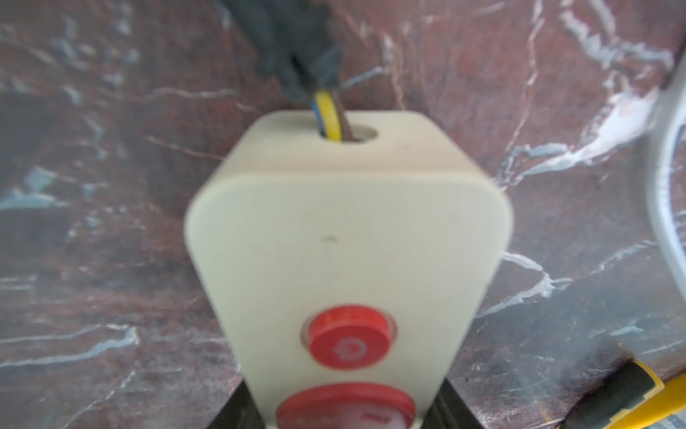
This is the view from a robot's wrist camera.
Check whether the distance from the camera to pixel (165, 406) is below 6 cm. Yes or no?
no

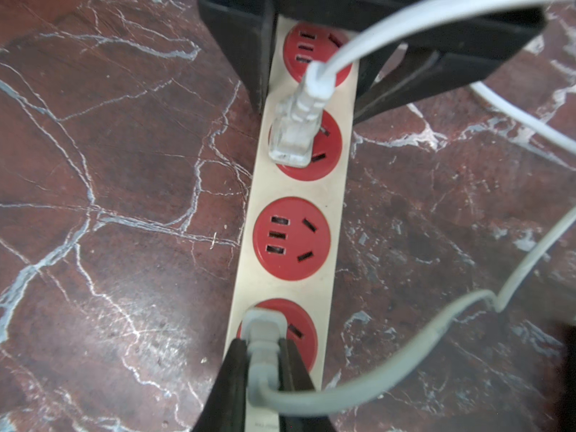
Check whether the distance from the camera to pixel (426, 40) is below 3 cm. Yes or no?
no

